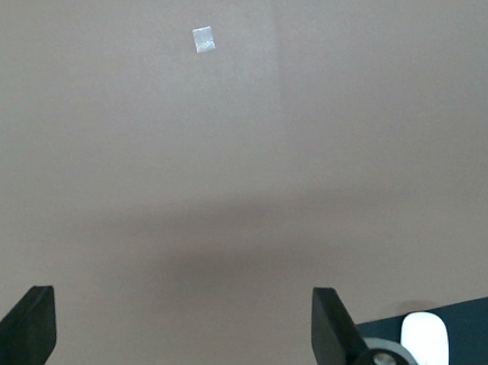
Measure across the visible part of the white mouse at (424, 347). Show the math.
Real size ≈ 5.5 cm
Edges: (404, 347), (448, 347)
Size in the image = 448 − 404 = 44 px
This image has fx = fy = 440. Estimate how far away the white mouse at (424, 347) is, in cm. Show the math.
Depth = focal length × real size ÷ size in the image = 440 × 5.5 ÷ 44 = 55.0 cm
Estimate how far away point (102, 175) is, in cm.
57.1
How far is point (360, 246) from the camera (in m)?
0.561
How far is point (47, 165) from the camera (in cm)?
57.3
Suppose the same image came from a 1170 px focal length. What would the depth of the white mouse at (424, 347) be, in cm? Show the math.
Depth = focal length × real size ÷ size in the image = 1170 × 5.5 ÷ 44 = 146.2 cm
